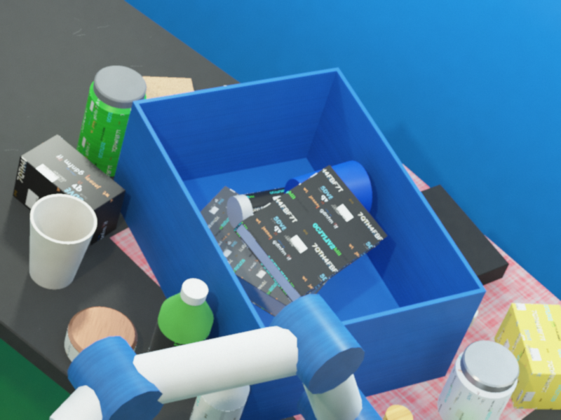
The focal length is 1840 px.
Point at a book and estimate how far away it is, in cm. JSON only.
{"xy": [310, 233], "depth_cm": 227.6}
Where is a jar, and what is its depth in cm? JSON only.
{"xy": [109, 115], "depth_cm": 235.7}
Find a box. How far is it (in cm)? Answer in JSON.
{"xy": [69, 178], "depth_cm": 232.2}
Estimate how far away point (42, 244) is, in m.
2.23
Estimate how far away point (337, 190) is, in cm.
233.0
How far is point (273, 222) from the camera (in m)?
2.26
